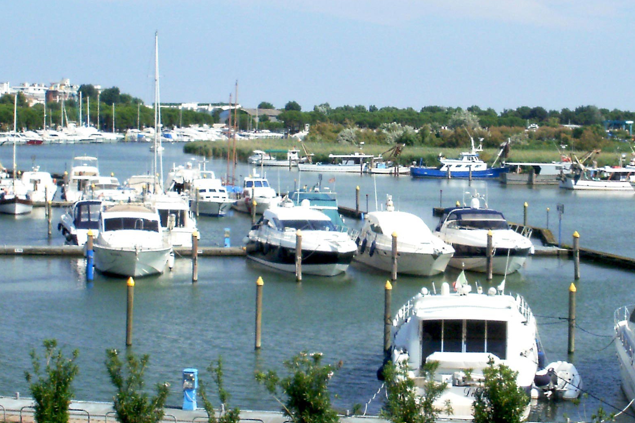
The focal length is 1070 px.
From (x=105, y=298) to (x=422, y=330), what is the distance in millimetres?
20105

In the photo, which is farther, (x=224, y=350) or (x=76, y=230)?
(x=76, y=230)

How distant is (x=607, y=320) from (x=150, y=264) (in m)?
19.2

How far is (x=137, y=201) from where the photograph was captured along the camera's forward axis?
194 ft

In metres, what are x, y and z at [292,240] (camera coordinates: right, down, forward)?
(-1.10, 1.30, 47.76)

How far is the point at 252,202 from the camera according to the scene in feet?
242

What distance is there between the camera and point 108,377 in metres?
28.8

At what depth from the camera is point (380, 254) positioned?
4893 centimetres

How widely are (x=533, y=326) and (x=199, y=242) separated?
34.5 m

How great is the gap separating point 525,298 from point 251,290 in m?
11.3

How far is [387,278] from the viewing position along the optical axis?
156 feet

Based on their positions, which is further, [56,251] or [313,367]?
[56,251]

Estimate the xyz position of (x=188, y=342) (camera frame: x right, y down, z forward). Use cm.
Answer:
(-414, 423, 3432)

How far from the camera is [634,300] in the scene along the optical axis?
43324 mm

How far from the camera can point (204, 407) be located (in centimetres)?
2195

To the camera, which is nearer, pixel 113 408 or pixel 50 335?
pixel 113 408

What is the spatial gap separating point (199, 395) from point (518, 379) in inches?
302

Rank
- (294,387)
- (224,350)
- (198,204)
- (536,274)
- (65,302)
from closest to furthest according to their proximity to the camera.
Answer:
(294,387) < (224,350) < (65,302) < (536,274) < (198,204)

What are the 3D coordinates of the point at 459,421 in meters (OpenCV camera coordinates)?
(2.93, 4.36, 22.21)

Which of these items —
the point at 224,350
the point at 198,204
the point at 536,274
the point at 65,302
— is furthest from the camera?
the point at 198,204

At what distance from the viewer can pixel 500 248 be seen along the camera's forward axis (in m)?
49.3

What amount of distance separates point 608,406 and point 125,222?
26.3 metres

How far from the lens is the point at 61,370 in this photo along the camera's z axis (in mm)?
19685
